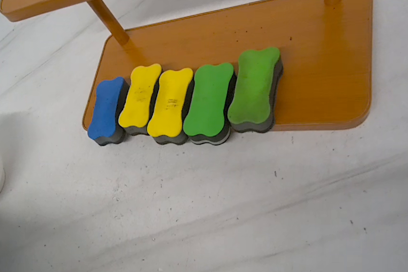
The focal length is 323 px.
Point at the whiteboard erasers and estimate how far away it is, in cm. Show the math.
Pixel: (208, 102)
Endpoints: (204, 142), (213, 65)
Span in the image = sqrt((213 - 204)^2 + (142 - 65)^2) = 78 px
Physical span: about 7.3 cm
Depth = focal length * physical span / span in the image = 323 * 7.3 / 78 = 30.2 cm
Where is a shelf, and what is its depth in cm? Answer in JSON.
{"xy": [326, 51], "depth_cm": 28.4}
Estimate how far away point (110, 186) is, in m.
0.351
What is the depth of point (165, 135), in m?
0.307
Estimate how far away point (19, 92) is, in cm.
49.4
